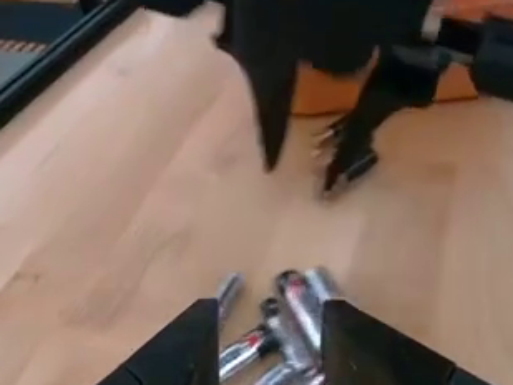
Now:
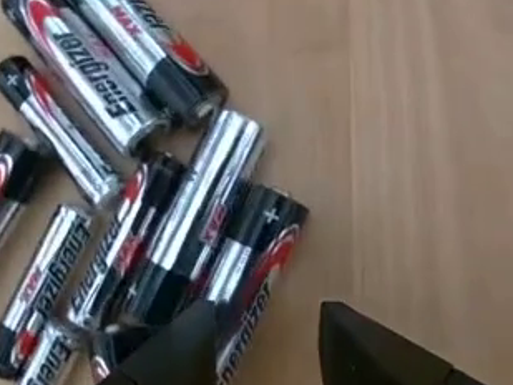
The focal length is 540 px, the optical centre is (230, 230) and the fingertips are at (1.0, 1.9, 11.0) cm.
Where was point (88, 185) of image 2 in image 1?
[292, 360]
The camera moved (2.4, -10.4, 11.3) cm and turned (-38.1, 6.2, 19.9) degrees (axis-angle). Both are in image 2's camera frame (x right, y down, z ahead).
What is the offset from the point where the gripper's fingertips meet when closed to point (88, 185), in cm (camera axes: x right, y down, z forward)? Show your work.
In image 1: (292, 360)
Lens distortion: small
With the camera's turn undone = (292, 360) rotated by (38.1, -6.2, -19.9) degrees = (211, -30)
Parallax in y = -30 − 185 = -215 px
Pixels from centre = -30 − 230 = -260 px
Depth = (focal length × move down − pixels from centre × move ahead) ÷ parallax = (540 × (-10.4) − (-260) × 11.3) ÷ (-215) = (-5616 − (-2938)) ÷ (-215) = -2678 ÷ (-215) = 12.5 cm
Right of the camera = (x − centre x) × depth ÷ focal length = (88 − 230) × 12.5 ÷ 540 = -3.3 cm
Down from the camera = (y − centre y) × depth ÷ focal length = (185 − 230) × 12.5 ÷ 540 = -1.0 cm
From the fingertips = (right, down, depth) − fingertips = (-3.3, -1.0, 12.5) − (1.0, 1.9, 11.0) = (-4.3, -2.9, 1.5) cm
Would closing now pinch that exact spot? no
